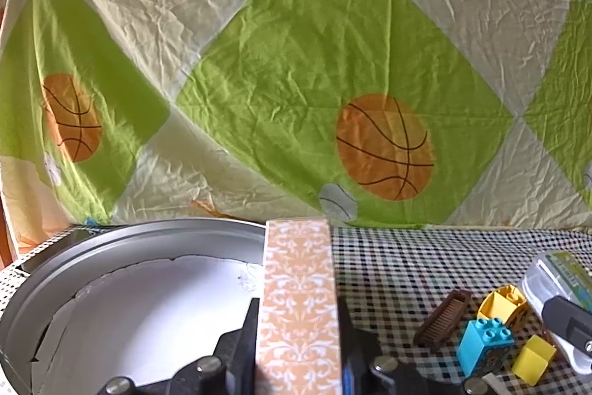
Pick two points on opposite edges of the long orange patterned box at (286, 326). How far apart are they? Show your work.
True span: about 2.5 cm
Endpoints: (257, 325), (338, 328)
Span in the image = sqrt((338 - 257)^2 + (328 - 325)^2) = 81 px
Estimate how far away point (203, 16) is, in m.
0.33
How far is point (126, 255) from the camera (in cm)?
30.3
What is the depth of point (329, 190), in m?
0.45
